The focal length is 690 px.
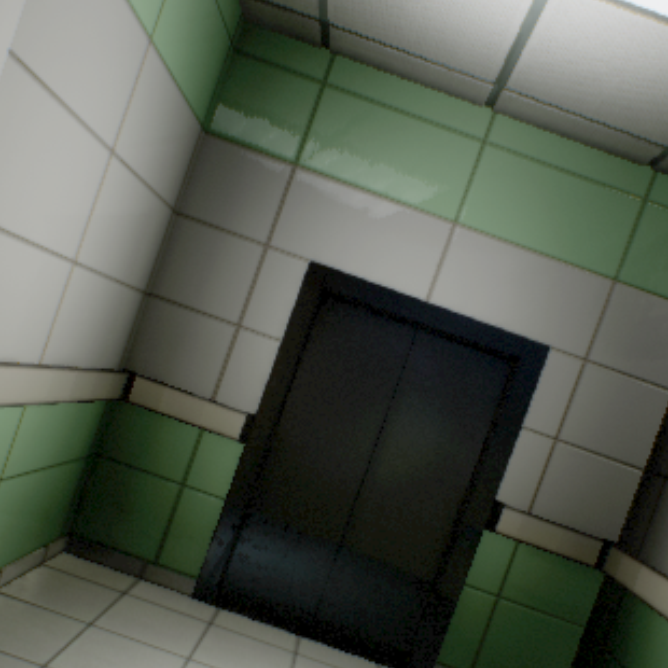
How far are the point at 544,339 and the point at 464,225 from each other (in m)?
0.82

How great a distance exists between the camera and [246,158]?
165 inches

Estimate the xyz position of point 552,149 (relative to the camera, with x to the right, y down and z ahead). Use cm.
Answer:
(129, -106, 415)

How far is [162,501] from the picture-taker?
4053 millimetres

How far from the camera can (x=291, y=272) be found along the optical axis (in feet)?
13.6

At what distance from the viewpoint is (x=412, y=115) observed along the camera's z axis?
4.19 m

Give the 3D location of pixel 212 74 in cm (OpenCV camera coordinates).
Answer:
(-66, -140, 400)

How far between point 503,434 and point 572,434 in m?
0.42

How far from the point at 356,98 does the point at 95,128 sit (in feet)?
5.89

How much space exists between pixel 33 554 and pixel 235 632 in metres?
1.15

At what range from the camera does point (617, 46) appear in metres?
3.13

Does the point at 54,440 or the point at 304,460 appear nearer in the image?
the point at 54,440

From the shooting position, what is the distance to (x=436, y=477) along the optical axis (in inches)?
162

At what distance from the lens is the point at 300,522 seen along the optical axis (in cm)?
412

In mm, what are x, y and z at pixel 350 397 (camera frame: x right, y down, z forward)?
(105, 401, 4176)

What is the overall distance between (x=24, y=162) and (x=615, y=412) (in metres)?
3.30

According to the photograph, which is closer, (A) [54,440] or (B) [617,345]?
(A) [54,440]

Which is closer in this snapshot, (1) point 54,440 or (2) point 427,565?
(1) point 54,440

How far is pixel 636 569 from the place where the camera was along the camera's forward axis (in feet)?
11.4

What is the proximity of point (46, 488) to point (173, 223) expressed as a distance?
5.42 ft

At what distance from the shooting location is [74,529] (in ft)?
13.3
